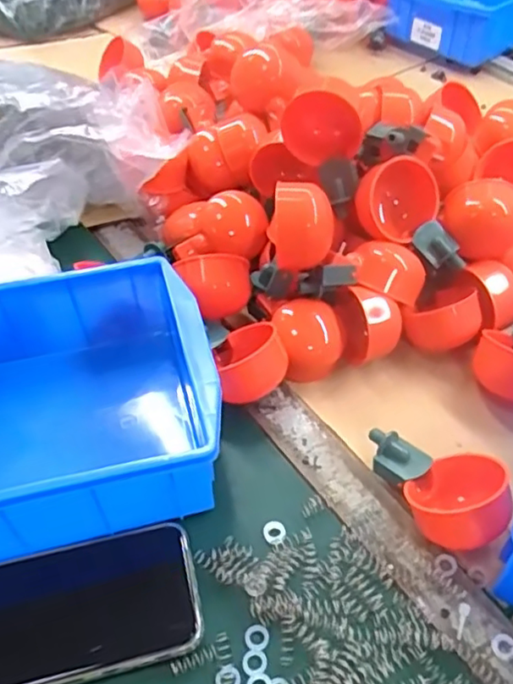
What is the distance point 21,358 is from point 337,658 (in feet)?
1.027

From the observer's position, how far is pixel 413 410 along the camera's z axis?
17.96 inches

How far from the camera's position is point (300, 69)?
0.567 m

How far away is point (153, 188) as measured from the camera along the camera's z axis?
55.2 centimetres

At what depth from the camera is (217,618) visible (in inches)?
13.27

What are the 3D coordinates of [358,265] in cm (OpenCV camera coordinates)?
(7.9, -5.8, 46.1)

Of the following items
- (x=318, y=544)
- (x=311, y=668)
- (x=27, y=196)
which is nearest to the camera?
(x=311, y=668)

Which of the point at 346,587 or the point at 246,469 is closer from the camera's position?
the point at 346,587

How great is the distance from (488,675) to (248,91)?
0.491m

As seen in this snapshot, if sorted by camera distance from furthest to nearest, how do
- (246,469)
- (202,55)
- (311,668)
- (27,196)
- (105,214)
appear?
(202,55)
(105,214)
(27,196)
(246,469)
(311,668)

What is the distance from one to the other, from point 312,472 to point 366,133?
0.274 metres

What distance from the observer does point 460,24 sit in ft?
2.742

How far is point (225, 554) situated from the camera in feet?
1.177

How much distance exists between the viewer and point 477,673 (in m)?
0.309

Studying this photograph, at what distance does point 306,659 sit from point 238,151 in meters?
0.425

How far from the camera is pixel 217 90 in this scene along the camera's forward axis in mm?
712

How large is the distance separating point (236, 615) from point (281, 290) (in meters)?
0.244

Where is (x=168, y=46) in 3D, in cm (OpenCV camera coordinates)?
(-11.8, -39.9, 85.0)

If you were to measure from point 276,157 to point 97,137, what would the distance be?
0.145m

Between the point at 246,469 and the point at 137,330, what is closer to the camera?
the point at 246,469

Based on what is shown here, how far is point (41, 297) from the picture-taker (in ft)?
1.418

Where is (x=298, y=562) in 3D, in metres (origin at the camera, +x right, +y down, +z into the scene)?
(0.025, 0.133, 0.355)

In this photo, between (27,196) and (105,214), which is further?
(105,214)
